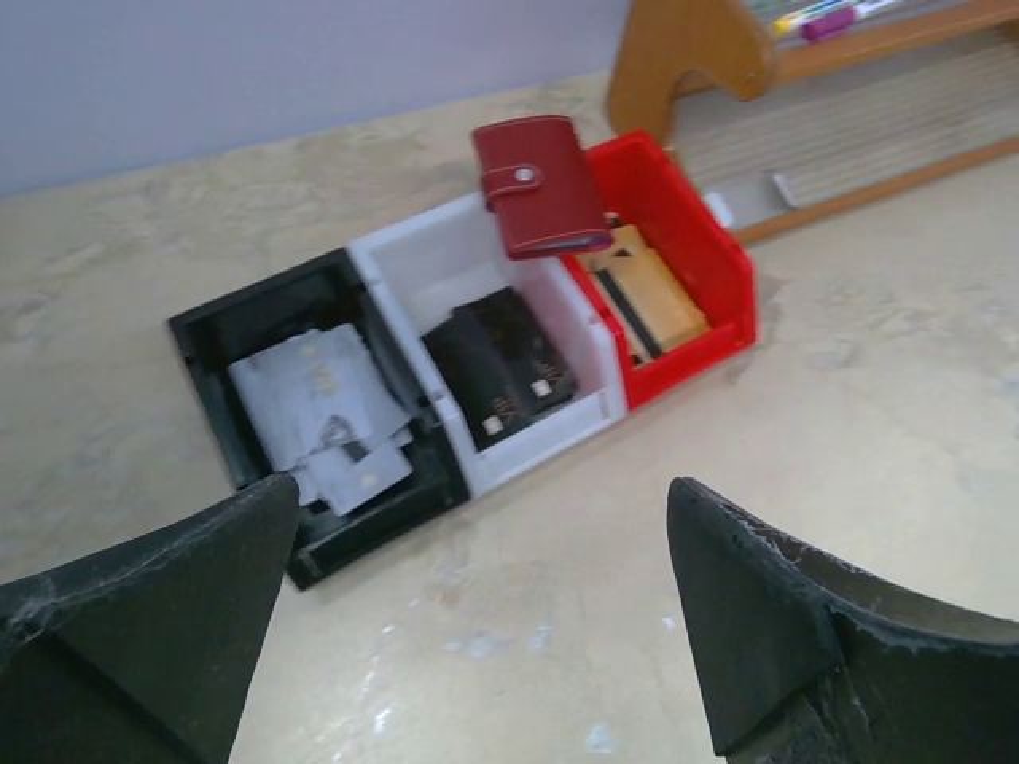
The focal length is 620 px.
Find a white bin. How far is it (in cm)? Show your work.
Position in the image: (437, 261)
Endpoints: (436, 209), (560, 451)
Apparent size = √((560 - 436)² + (451 - 209)²) = 272 px
True size ≈ 18.5 cm
Distance from the camera = focal length · true size / apparent size = 620 · 18.5 / 272 = 42.2 cm
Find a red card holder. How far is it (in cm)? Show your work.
Position in the image: (538, 190)
Endpoints: (486, 203), (591, 173)
Apparent size = √((591 - 486)² + (203 - 173)²) = 109 px
True size ≈ 7.6 cm
Distance from the camera = focal length · true size / apparent size = 620 · 7.6 / 109 = 43.2 cm
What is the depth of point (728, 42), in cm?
40.0
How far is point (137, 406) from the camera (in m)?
0.43
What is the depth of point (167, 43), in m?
0.43
